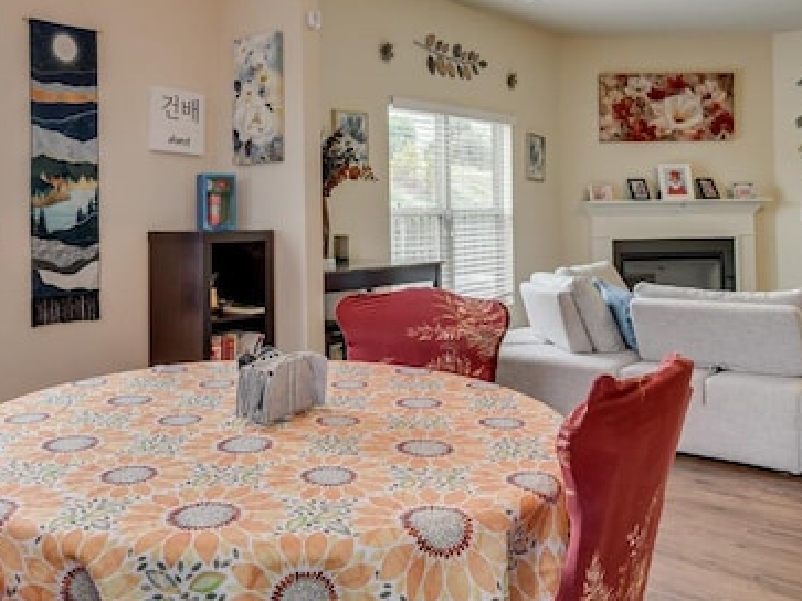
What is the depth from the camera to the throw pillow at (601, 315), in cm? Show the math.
Edges: (579, 276), (612, 353)
Physical span across the view ≈ 41.6 cm
Span in pixels = √((612 − 579)² + (353 − 276)²) = 84 px
Focal length ≈ 770 px
Distance from the camera = focal length × physical span ÷ span in pixels = 770 × 41.6 ÷ 84 = 381.3 cm
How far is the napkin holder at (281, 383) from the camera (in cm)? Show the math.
Edges: (236, 387), (327, 387)
Physical span across the view ≈ 18.0 cm
Span in pixels = 327 − 236 = 91 px
Distance from the camera = focal length × physical span ÷ span in pixels = 770 × 18.0 ÷ 91 = 152.3 cm
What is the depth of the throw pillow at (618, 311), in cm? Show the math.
Edges: (600, 280), (635, 350)
Physical span across the view ≈ 39.0 cm
Span in pixels = √((635 − 600)² + (350 − 280)²) = 78 px
Distance from the camera = focal length × physical span ÷ span in pixels = 770 × 39.0 ÷ 78 = 385.0 cm
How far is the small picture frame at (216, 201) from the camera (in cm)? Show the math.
Edges: (216, 172), (216, 231)
Physical span across the view ≈ 27.3 cm
Span in pixels = 231 − 172 = 59 px
Distance from the camera = focal length × physical span ÷ span in pixels = 770 × 27.3 ÷ 59 = 356.3 cm
